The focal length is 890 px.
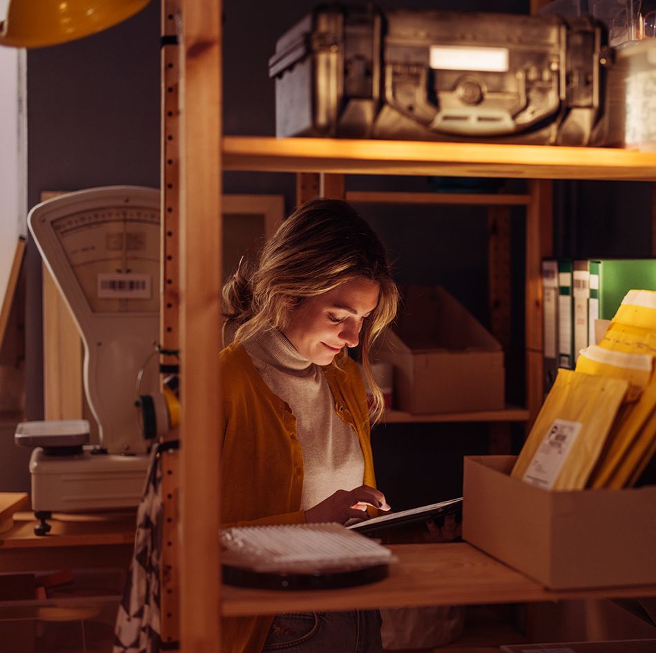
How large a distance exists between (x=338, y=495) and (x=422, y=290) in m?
1.66

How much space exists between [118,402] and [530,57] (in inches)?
57.2

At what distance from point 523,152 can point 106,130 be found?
215 cm

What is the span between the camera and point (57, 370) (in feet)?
9.37

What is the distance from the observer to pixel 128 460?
2.23 metres

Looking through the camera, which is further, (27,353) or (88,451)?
(27,353)

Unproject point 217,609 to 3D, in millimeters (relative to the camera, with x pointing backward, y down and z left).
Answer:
(-996, 317, 124)

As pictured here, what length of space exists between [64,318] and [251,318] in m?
1.31

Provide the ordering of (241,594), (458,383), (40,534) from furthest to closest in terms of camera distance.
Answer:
(458,383) > (40,534) > (241,594)

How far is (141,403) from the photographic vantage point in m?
1.14

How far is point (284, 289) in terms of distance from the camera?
5.33 ft

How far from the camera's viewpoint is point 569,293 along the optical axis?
7.58 feet

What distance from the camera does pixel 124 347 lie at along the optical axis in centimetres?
223

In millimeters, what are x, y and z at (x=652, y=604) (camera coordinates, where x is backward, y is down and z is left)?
(-1598, 500, -585)

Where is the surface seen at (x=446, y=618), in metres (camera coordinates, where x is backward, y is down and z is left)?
(-2.83, 0.93, -0.38)

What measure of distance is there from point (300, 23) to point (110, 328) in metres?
1.36

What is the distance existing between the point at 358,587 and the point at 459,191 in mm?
1887

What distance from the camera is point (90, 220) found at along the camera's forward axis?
2.29 m

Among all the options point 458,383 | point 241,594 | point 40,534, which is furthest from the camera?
point 458,383

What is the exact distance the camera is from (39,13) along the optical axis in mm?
1479

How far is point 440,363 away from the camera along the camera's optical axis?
2.64 metres

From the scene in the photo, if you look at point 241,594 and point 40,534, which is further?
point 40,534
